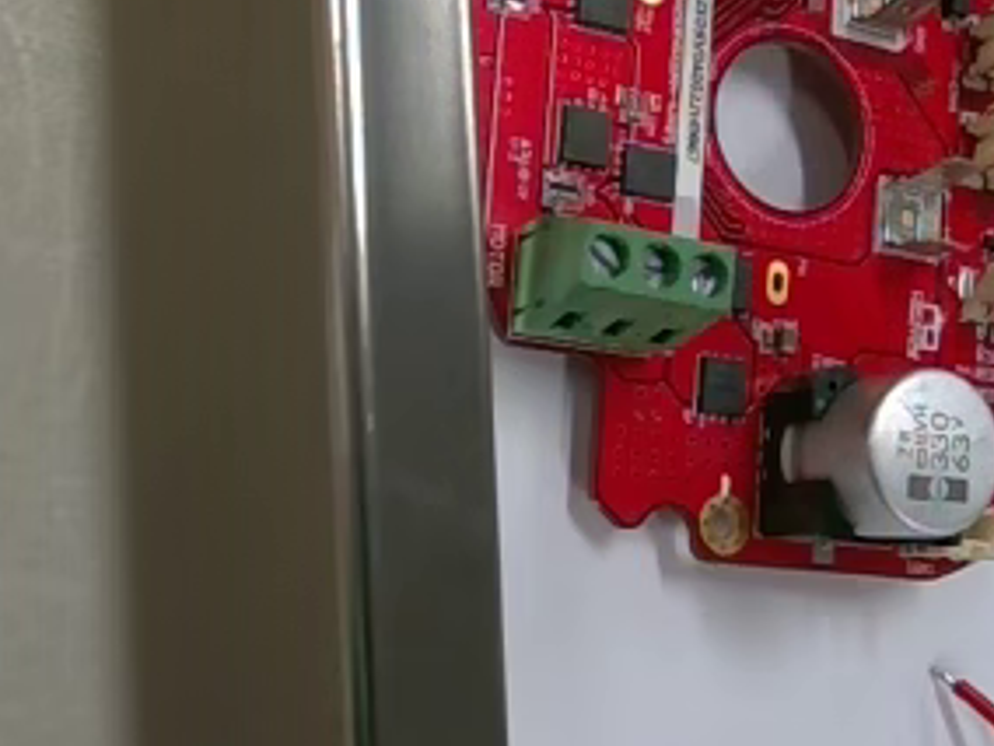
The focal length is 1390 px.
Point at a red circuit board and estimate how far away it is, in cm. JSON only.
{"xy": [824, 288], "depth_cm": 13.9}
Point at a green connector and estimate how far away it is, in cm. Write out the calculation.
Position in the image: (565, 281)
Edges: (515, 273), (730, 304)
Span in pixels = √((730 - 515)² + (304 - 273)²) = 217 px
Physical span ≈ 1.9 cm
Depth = focal length × physical span / span in pixels = 1390 × 1.9 / 217 = 12.2 cm
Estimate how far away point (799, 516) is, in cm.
13.1
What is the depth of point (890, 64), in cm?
14.3
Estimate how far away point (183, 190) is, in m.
0.121
